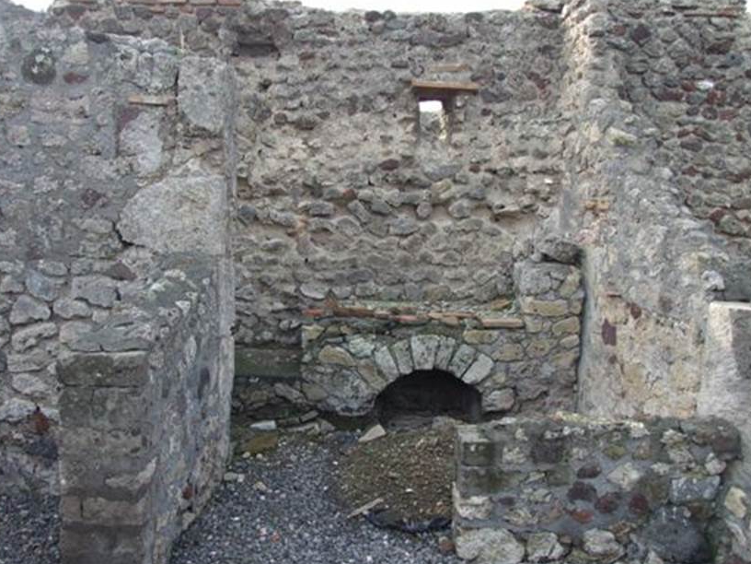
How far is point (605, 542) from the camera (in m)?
4.434
